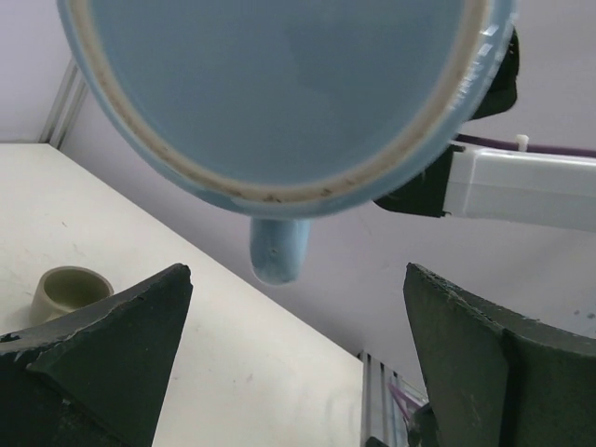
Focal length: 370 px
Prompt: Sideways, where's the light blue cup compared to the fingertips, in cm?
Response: 0.2cm to the left

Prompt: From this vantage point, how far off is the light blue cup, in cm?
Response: 8.4cm

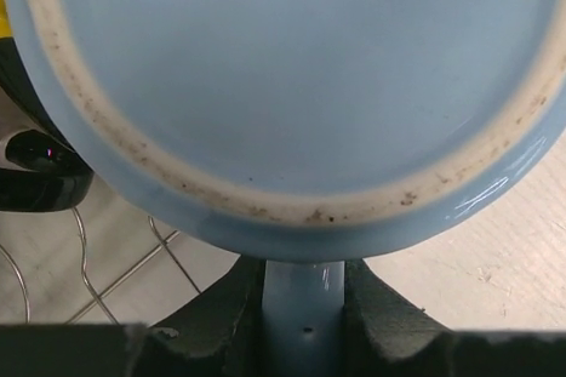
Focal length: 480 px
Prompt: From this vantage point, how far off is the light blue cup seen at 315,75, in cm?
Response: 7.6cm

